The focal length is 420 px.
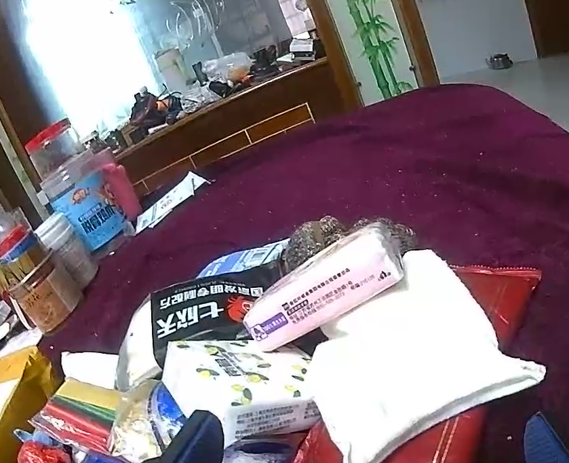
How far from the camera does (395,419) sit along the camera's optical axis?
132mm

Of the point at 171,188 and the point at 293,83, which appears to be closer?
the point at 171,188

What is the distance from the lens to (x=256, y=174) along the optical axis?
0.614 m

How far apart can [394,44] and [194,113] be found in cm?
66.4

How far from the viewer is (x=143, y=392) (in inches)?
7.45

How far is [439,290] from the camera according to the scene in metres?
0.175

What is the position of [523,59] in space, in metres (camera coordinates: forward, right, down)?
(3.725, 2.427, -1.989)

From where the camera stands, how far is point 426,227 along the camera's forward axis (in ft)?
0.989

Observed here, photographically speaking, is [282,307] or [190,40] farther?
[190,40]

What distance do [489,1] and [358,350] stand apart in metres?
4.622

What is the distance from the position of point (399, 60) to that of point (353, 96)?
230mm

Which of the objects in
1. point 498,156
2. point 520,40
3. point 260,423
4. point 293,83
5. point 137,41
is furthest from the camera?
point 520,40

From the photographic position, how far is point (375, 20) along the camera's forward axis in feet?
3.979

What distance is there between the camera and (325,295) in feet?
0.607

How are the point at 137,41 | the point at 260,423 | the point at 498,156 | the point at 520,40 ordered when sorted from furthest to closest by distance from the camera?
the point at 520,40 → the point at 137,41 → the point at 498,156 → the point at 260,423

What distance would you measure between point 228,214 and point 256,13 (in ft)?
3.279

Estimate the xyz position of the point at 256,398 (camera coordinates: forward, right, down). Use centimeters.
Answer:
(15.2, -1.3, 6.3)

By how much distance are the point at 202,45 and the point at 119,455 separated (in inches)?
54.37

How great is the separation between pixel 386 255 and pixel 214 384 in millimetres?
90

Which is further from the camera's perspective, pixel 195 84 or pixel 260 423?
pixel 195 84

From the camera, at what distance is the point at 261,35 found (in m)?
1.265

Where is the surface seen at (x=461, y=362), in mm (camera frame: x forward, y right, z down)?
(138, 64, 47)

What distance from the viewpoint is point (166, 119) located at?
4.269 ft
